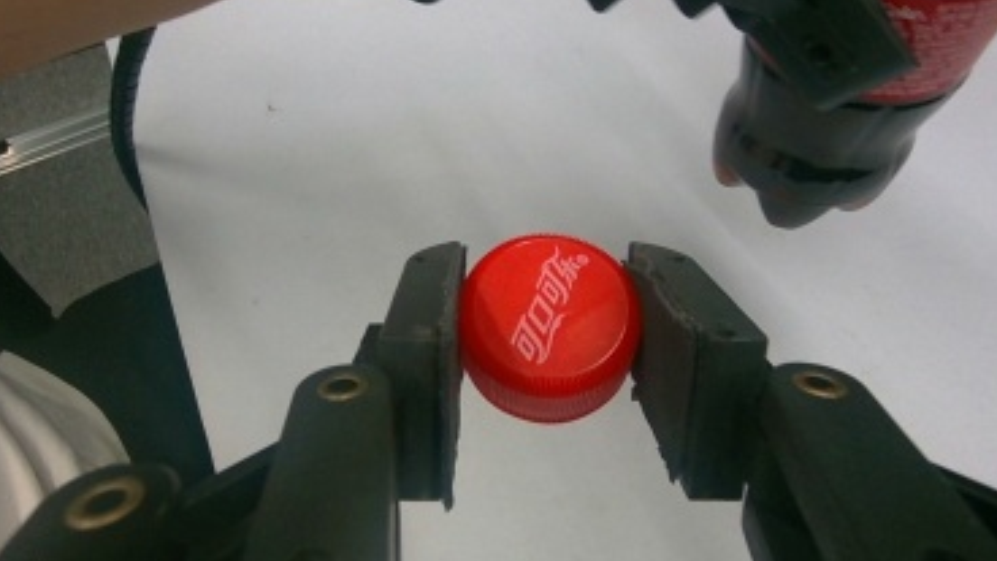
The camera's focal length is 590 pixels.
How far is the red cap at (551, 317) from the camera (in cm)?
8.8
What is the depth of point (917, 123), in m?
0.170
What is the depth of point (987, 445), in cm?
23.0
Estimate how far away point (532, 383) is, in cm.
8.2
